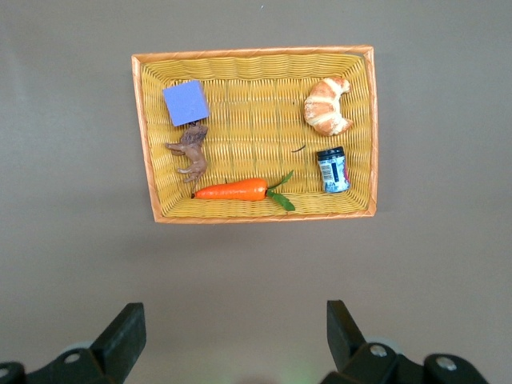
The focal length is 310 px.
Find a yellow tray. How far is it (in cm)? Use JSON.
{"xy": [148, 129], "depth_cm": 51.8}
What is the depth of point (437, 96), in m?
0.563
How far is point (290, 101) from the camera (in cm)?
56.4
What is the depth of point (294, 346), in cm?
64.1
